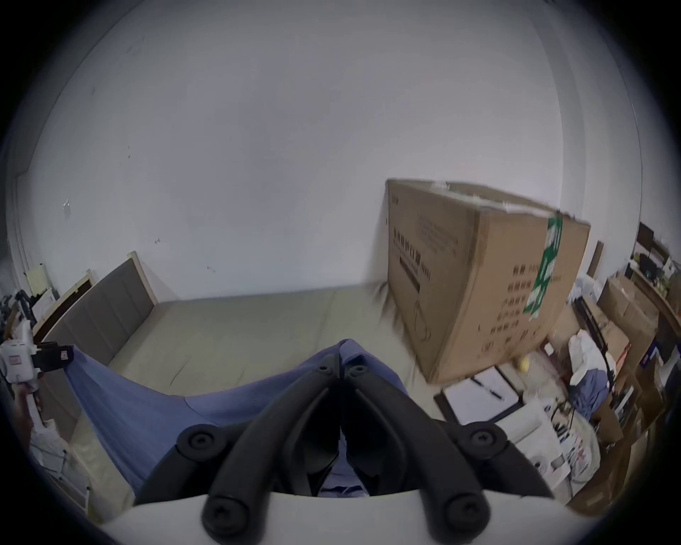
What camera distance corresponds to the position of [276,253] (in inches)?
36.92

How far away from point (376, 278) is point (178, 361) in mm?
1004

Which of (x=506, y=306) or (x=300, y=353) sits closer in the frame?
(x=506, y=306)

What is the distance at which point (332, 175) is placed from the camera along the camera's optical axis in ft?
2.582

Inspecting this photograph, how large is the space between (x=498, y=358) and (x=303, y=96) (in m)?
1.196

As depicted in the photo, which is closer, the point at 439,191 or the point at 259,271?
the point at 439,191

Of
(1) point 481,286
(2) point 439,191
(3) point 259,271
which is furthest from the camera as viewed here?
(3) point 259,271

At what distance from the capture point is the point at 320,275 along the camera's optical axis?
39.73 inches

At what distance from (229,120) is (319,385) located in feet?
3.298

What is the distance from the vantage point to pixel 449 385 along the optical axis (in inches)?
19.11

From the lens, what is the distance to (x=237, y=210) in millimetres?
822

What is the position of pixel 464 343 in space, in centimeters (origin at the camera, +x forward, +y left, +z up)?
(41.9, -30.8, -17.4)

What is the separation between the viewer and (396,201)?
73.7 cm

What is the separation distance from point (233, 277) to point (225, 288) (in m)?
0.100

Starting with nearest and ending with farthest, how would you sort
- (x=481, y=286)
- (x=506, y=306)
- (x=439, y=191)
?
1. (x=481, y=286)
2. (x=506, y=306)
3. (x=439, y=191)

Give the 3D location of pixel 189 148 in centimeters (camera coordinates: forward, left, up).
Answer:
(64.6, 70.1, 58.0)

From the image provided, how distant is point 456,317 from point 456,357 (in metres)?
0.152

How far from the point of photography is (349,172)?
0.785 m

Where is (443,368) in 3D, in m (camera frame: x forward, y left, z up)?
(0.467, -0.284, -0.262)

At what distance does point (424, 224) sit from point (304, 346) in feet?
1.843

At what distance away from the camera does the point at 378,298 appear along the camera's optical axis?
905mm

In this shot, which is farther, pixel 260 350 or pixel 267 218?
pixel 267 218

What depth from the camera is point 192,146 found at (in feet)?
2.117
